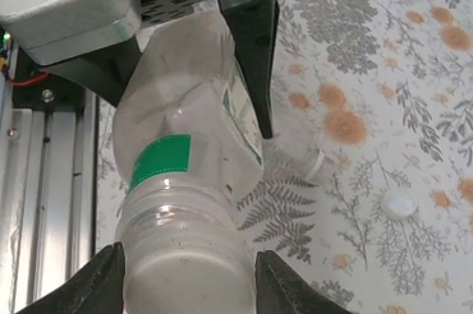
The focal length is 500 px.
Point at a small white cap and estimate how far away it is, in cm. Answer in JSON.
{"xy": [400, 207], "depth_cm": 47.7}
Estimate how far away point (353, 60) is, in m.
0.577
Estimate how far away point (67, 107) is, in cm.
49.7
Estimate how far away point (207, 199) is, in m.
0.163
